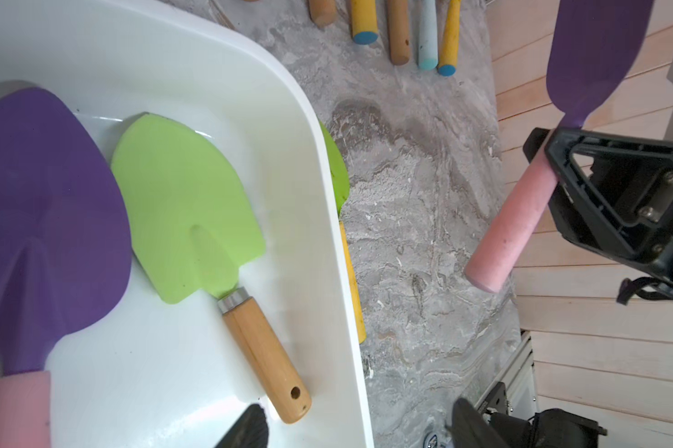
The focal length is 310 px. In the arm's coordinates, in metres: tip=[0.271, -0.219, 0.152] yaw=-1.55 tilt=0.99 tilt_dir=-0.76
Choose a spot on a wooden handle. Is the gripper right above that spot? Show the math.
Wooden handle: pixel (256, 340)
Going straight down, the gripper lands at: (200, 357)
Error right in the image: about 0.024 m
Error up in the image: about 0.009 m
Image right, in the arm's axes = (cos(yaw), sin(yaw)) = (cos(-1.55), sin(-1.55)) = (0.021, -1.000)
Image up, in the arm's axes = (-sin(yaw), cos(yaw)) = (1.000, 0.021)
Move = error right * image right + error up * image up = 0.024 * (0.021, -1.000) + 0.009 * (1.000, 0.021) = (0.010, -0.024) m
Target = tip + move = (0.271, -0.219) + (0.010, -0.024) = (0.281, -0.243) m
Length of the move = sqrt(0.010^2 + (-0.024)^2) = 0.026 m
Lined up (within 0.02 m)? 0.026 >= 0.02, so no
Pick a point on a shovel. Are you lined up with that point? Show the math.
Shovel: pixel (196, 233)
Going straight down, the gripper lands at: (200, 357)
Error right in the image: about -0.012 m
Error up in the image: about 0.068 m
Image right, in the arm's axes = (cos(yaw), sin(yaw)) = (cos(-1.55), sin(-1.55)) = (0.021, -1.000)
Image up, in the arm's axes = (-sin(yaw), cos(yaw)) = (1.000, 0.021)
Move = error right * image right + error up * image up = -0.012 * (0.021, -1.000) + 0.068 * (1.000, 0.021) = (0.068, 0.013) m
Target = tip + move = (0.271, -0.219) + (0.068, 0.013) = (0.339, -0.206) m
Length of the move = sqrt(0.068^2 + 0.013^2) = 0.069 m
Lined up (within 0.02 m)? 0.069 >= 0.02, so no
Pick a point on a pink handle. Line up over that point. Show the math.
Pink handle: pixel (529, 190)
Going straight down, the gripper lands at: (200, 357)
Error right in the image: about 0.112 m
Error up in the image: about 0.089 m
Image right, in the arm's axes = (cos(yaw), sin(yaw)) = (cos(-1.55), sin(-1.55)) = (0.021, -1.000)
Image up, in the arm's axes = (-sin(yaw), cos(yaw)) = (1.000, 0.021)
Move = error right * image right + error up * image up = 0.112 * (0.021, -1.000) + 0.089 * (1.000, 0.021) = (0.091, -0.110) m
Target = tip + move = (0.271, -0.219) + (0.091, -0.110) = (0.362, -0.329) m
Length of the move = sqrt(0.091^2 + (-0.110)^2) = 0.143 m
Lined up already (within 0.02 m)? 0.143 >= 0.02, so no
